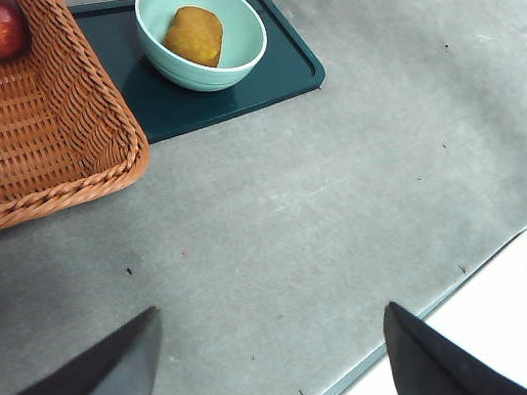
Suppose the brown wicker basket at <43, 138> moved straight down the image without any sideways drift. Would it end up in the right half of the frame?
no
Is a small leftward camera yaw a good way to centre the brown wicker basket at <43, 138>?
yes
